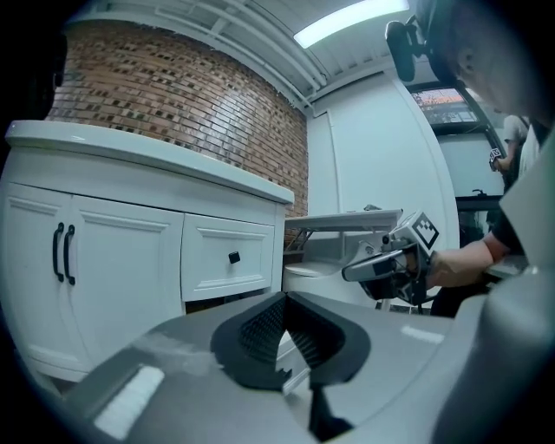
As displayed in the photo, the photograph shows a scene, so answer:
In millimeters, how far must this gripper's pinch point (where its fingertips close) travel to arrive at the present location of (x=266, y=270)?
354

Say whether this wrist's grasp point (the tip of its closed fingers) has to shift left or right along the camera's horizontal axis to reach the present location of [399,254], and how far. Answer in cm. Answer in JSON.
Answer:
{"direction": "right", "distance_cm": 18.5}

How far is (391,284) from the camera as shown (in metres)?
0.182

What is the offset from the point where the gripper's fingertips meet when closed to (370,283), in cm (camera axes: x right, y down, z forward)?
(16.0, 5.6, 9.0)

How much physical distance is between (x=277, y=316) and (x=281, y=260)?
412 mm

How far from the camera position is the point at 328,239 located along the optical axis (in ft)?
3.806

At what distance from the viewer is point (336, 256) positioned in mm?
1093

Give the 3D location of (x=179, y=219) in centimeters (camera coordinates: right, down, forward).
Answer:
(-23.6, -0.9, 26.5)

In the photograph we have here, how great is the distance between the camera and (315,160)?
1.387 m

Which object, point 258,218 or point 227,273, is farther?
point 258,218

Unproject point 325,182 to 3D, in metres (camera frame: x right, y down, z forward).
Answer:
(0.479, -0.426, 1.280)

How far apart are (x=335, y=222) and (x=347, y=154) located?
919mm

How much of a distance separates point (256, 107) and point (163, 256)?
1357 mm

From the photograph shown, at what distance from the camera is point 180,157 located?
0.236m

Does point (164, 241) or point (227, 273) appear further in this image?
point (227, 273)

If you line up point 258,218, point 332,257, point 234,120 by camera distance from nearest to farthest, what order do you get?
point 258,218 → point 234,120 → point 332,257

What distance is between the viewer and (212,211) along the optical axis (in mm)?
327

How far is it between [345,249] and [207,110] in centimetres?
153.2

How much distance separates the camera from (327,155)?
1290mm

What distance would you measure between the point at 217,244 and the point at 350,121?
1.710 metres

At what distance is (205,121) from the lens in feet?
2.240

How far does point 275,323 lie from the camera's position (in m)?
0.080

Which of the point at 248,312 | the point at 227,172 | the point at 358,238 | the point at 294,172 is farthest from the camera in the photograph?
the point at 294,172

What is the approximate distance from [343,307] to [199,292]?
34.9cm

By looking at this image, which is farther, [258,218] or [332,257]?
[332,257]

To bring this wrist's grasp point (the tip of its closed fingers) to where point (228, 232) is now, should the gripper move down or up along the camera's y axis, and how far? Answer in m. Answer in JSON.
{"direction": "up", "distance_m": 0.028}

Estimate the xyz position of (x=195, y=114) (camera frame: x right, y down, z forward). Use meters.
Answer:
(-0.554, -0.720, 0.628)
